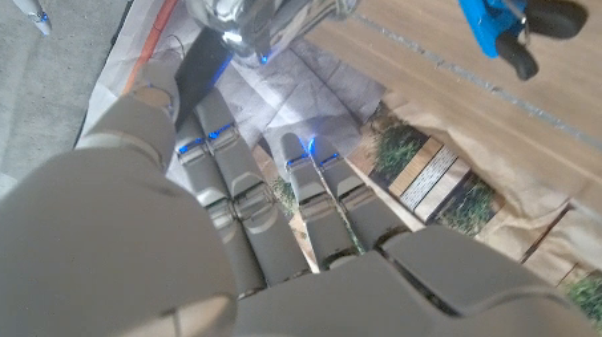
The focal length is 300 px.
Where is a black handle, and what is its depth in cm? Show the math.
Pixel: (513, 52)
Edge pixels: (498, 36), (533, 75)
Apparent size = √((533 − 498)² + (75 − 36)²) = 52 px
Actual size ≈ 2.7 cm
Distance = focal length × actual size ÷ apparent size = 300 × 2.7 ÷ 52 = 15.6 cm
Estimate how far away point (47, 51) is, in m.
0.798
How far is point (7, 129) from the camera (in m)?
0.833
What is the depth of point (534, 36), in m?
0.191
